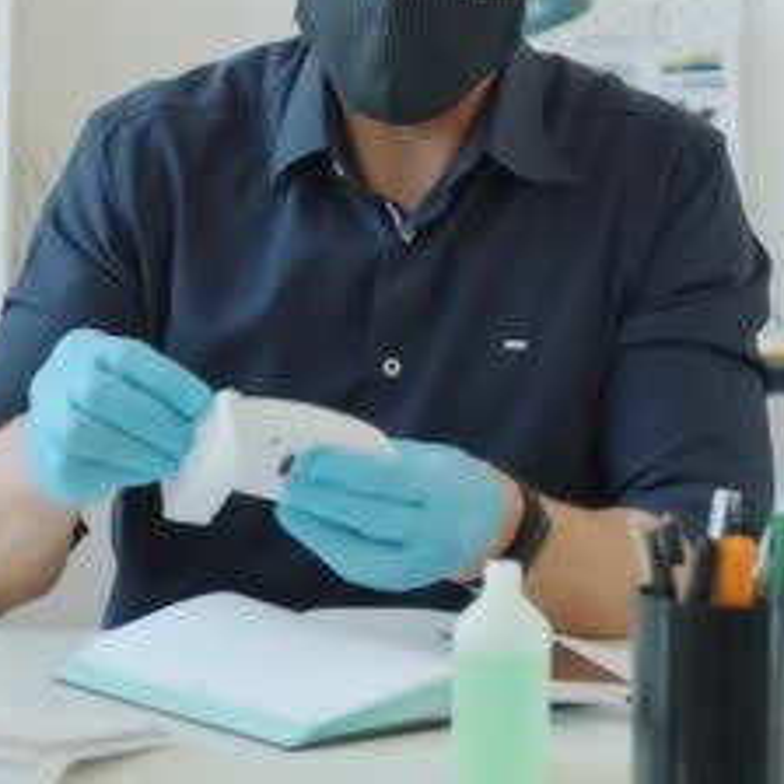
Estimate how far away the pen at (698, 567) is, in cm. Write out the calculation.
Edge pixels: (703, 539), (697, 604)
Real size across the line of sight ≈ 2.9 cm
Apparent size = √((703 - 697)² + (604 - 539)²) = 65 px
Focal length ≈ 2490 px
Depth = focal length × real size / apparent size = 2490 × 2.9 / 65 = 111.1 cm
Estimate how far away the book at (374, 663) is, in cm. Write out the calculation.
Edge pixels: (69, 656), (622, 699)
Real size across the line of sight ≈ 31.3 cm
Apparent size = √((622 - 69)² + (699 - 656)²) = 555 px
Depth = focal length × real size / apparent size = 2490 × 31.3 / 555 = 140.4 cm
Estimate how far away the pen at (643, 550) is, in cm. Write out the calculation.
Edge pixels: (632, 509), (644, 586)
Real size across the line of sight ≈ 5.2 cm
Apparent size = √((644 - 632)² + (586 - 509)²) = 78 px
Depth = focal length × real size / apparent size = 2490 × 5.2 / 78 = 166.0 cm
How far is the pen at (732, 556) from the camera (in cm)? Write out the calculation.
Edge pixels: (733, 490), (737, 609)
Real size across the line of sight ≈ 5.4 cm
Apparent size = √((737 - 733)² + (609 - 490)²) = 119 px
Depth = focal length × real size / apparent size = 2490 × 5.4 / 119 = 113.0 cm
